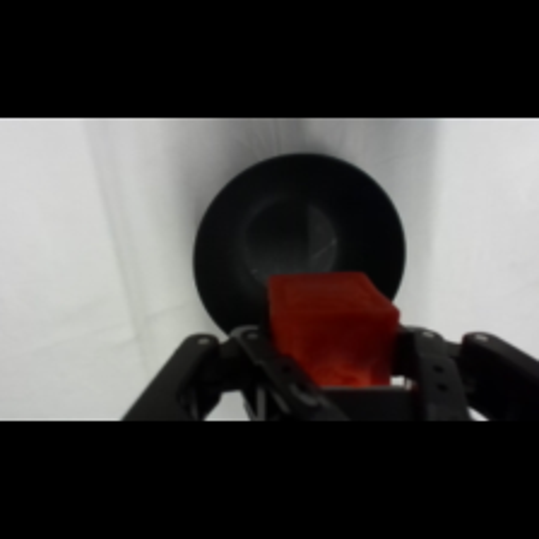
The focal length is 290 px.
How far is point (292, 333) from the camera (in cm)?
11.8
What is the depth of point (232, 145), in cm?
26.9
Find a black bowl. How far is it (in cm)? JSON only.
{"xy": [289, 215], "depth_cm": 28.8}
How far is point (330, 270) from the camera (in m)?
0.306
